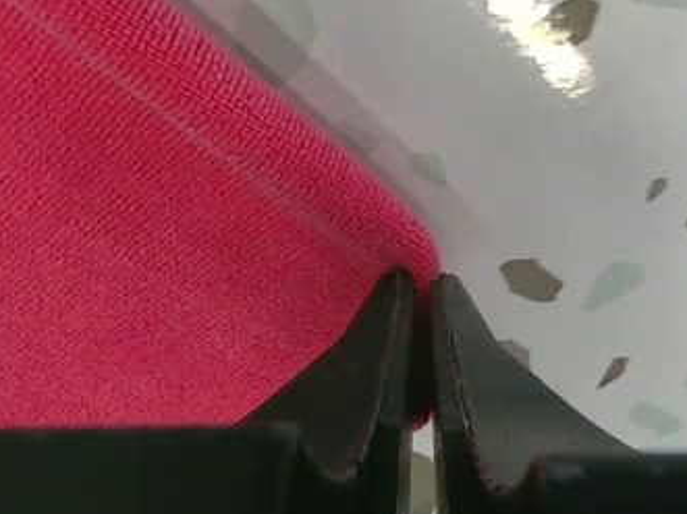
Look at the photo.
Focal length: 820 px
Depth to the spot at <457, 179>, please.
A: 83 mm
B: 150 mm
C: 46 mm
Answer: B
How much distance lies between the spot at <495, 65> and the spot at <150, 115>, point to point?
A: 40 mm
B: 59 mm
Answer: B
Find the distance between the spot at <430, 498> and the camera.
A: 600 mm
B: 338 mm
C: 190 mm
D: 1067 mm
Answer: C
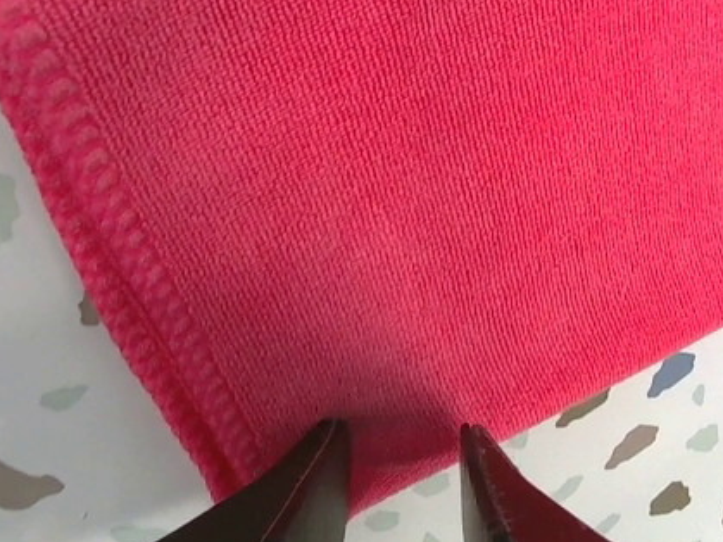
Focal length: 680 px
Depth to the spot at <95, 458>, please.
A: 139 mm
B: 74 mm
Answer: A
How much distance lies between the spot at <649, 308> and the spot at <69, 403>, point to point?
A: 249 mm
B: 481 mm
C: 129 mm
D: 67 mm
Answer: C
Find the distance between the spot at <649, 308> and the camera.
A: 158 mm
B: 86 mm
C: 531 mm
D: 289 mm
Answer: A
